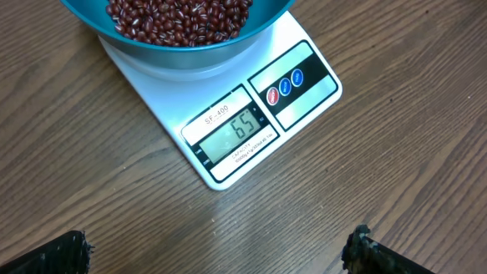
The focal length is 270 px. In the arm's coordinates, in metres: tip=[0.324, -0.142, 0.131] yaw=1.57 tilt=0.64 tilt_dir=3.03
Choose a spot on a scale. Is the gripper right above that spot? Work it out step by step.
Scale: at (231, 108)
Spot straight below the gripper: (205, 219)
Gap right in the image ≈ 0.019 m
Gap up in the image ≈ 0.091 m
Image right, in the arm's axes = (cos(yaw), sin(yaw)) = (cos(1.57), sin(1.57)) = (0.001, 1.000)
Image up, in the arm's axes = (-sin(yaw), cos(yaw)) = (-1.000, 0.001)
Move = gap right · image right + gap up · image up = 0.019 · (0.001, 1.000) + 0.091 · (-1.000, 0.001) = (-0.091, 0.019) m
Target = tip + move = (0.324, -0.142) + (-0.091, 0.019) = (0.233, -0.123) m
Length of the move = √((-0.091)² + 0.019²) = 0.093 m
Lined up (within 0.02 m)? 0.093 ≥ 0.02, so no
